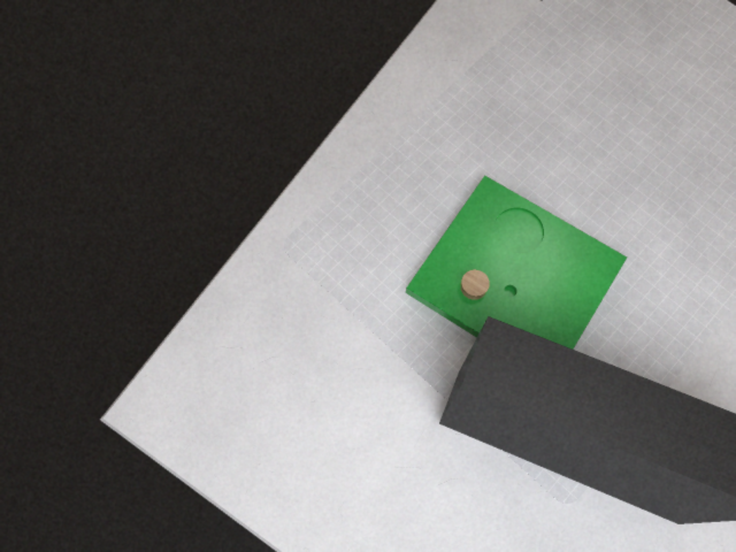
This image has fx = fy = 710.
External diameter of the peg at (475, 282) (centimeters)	2.0
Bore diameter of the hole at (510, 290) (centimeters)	1.0
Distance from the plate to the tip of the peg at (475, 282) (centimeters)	0.8
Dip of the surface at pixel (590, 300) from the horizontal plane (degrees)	0
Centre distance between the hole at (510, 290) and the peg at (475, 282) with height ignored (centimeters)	2.7
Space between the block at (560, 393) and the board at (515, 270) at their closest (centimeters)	1.6
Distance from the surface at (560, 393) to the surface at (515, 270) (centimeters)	16.9
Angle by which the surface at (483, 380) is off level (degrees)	0
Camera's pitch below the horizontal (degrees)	69
